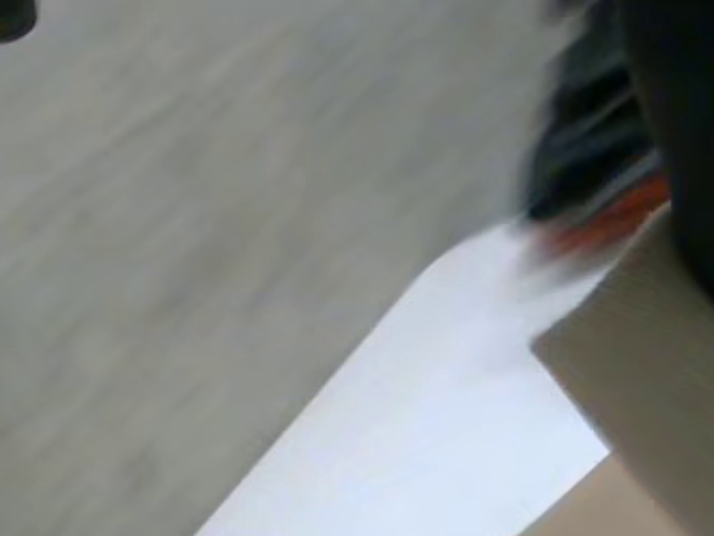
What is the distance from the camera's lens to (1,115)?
68.5 centimetres

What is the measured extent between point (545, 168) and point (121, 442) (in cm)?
38.8

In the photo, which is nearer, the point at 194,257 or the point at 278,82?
the point at 194,257

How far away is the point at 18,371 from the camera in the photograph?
631 millimetres

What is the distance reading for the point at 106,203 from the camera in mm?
727

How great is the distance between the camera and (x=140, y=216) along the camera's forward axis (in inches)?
29.32

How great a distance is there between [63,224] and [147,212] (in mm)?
84

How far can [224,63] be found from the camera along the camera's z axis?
34.10 inches

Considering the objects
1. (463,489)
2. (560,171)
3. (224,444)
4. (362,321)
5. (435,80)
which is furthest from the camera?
(435,80)

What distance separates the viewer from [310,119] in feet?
3.027

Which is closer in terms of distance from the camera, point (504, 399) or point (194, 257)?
point (504, 399)

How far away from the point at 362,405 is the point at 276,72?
0.399 meters

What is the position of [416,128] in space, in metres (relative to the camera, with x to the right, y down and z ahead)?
(0.068, -0.168, 1.033)

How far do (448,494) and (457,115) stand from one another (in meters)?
0.699

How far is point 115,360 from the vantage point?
0.687 metres

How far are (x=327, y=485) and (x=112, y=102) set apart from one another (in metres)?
0.406

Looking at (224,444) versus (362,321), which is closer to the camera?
(224,444)

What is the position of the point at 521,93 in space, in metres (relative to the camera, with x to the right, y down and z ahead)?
(0.223, -0.240, 1.202)

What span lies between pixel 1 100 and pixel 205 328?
267 millimetres

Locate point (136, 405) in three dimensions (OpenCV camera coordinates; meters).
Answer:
(-0.184, 0.115, 0.688)

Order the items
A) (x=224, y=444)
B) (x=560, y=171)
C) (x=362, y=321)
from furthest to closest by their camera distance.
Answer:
(x=362, y=321) → (x=224, y=444) → (x=560, y=171)

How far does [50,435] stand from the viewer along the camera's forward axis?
2.075 feet

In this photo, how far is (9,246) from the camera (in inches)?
25.83
